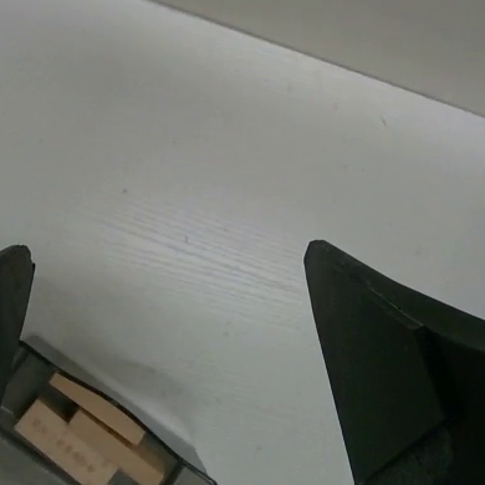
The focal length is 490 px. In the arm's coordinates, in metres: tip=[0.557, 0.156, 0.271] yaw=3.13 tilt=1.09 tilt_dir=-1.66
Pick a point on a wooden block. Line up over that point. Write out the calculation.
Wooden block: at (96, 404)
Spot straight below the gripper: (131, 280)
Offset right in the picture ≈ -0.024 m
Offset up in the picture ≈ -0.087 m
Picture right, in the arm's axes = (cos(yaw), sin(yaw)) = (cos(3.13), sin(3.13)) = (-1.000, 0.012)
Picture up, in the arm's axes = (-sin(yaw), cos(yaw)) = (-0.012, -1.000)
Move = offset right × picture right + offset up × picture up = -0.024 × (-1.000, 0.012) + (-0.087) × (-0.012, -1.000) = (0.025, 0.087) m
New position = tip + move = (0.557, 0.156) + (0.025, 0.087) = (0.582, 0.243) m
Length of the move = √(0.025² + 0.087²) = 0.091 m
Already lined up (within 0.02 m)? 0.091 ≥ 0.02, so no
